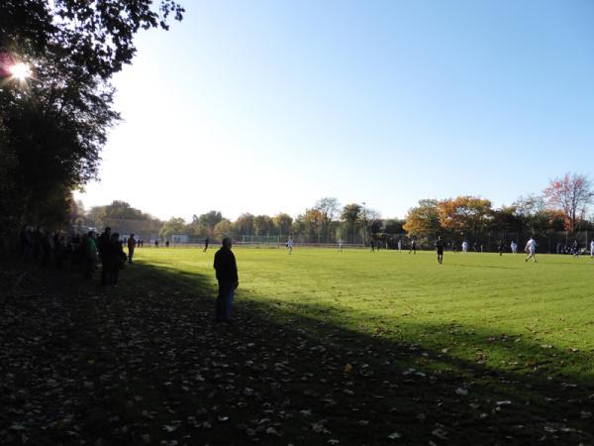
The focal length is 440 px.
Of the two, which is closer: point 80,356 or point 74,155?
point 80,356

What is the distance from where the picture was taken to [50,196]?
108 feet

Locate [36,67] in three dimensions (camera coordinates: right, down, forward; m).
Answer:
(-14.38, -8.54, 24.44)

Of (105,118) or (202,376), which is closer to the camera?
(202,376)

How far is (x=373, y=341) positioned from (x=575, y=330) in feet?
14.2

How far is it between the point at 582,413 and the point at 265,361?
4701 mm

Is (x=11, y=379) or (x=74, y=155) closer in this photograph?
(x=11, y=379)

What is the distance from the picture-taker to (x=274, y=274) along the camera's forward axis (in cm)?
2389

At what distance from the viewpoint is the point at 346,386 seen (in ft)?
21.2

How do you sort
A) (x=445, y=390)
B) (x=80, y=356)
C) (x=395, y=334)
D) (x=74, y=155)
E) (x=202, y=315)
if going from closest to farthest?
(x=445, y=390) < (x=80, y=356) < (x=395, y=334) < (x=202, y=315) < (x=74, y=155)

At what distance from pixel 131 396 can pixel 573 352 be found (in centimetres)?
732

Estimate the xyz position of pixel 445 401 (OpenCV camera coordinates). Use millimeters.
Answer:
(1922, 2320, 5758)

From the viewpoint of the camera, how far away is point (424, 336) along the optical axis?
9305 mm

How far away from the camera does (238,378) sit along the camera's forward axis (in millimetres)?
6844

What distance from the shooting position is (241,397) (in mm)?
5980

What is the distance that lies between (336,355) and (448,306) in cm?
575

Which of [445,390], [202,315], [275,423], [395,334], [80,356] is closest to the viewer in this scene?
[275,423]

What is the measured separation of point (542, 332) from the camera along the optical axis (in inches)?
365

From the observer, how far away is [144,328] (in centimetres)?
1054

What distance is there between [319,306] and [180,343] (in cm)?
517

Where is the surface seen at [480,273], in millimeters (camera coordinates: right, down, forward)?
(9785, 2664, 23625)

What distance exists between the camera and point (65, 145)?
28359 mm

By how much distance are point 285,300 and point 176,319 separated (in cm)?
401
